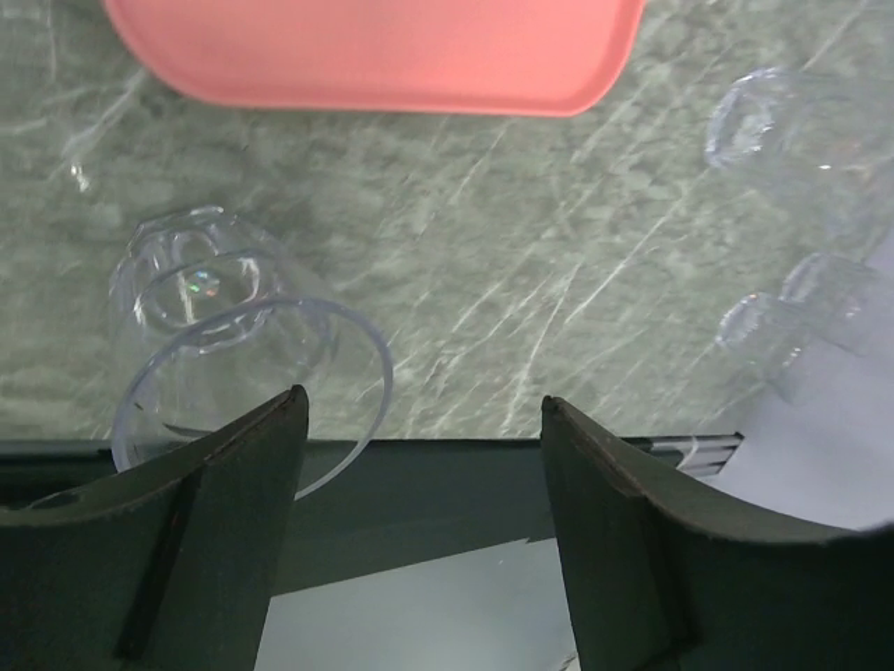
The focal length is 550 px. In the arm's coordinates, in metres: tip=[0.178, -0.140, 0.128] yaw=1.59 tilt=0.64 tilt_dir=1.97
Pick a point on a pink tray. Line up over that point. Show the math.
Pink tray: pixel (482, 56)
Going straight down, the gripper lands at: (270, 234)
Offset right in the image ≈ 0.102 m
Offset up in the image ≈ 0.058 m
Image right, in the arm's axes = (cos(yaw), sin(yaw)) = (cos(1.59), sin(1.59)) = (-0.019, 1.000)
Image up, in the arm's axes = (-sin(yaw), cos(yaw)) = (-1.000, -0.019)
Move = offset right × image right + offset up × image up = 0.102 × (-0.019, 1.000) + 0.058 × (-1.000, -0.019) = (-0.060, 0.101) m
New position = tip + move = (0.178, -0.140) + (-0.060, 0.101) = (0.118, -0.039) m
Length of the move = √((-0.060)² + 0.101²) = 0.117 m
Lined up already (within 0.02 m)? 0.117 ≥ 0.02, so no
